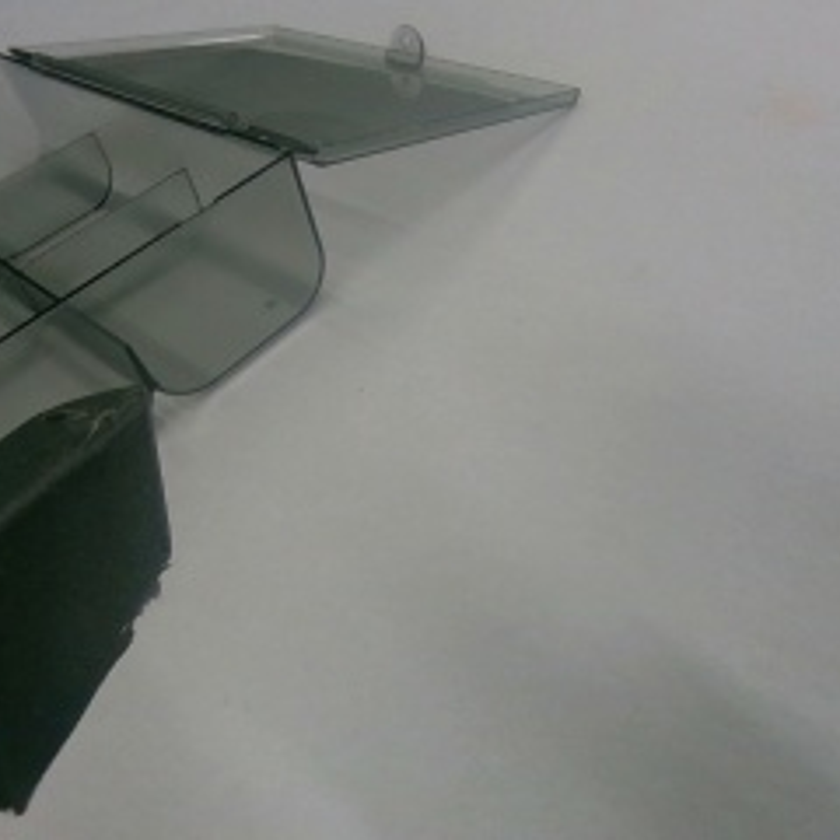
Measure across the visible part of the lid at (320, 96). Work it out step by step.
Real size ≈ 15.3 cm
Opposite edges: (120, 96), (575, 96)
Size in the image = 575 - 120 = 455 px
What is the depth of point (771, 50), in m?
0.282
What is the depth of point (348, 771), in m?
0.130
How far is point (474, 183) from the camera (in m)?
0.251
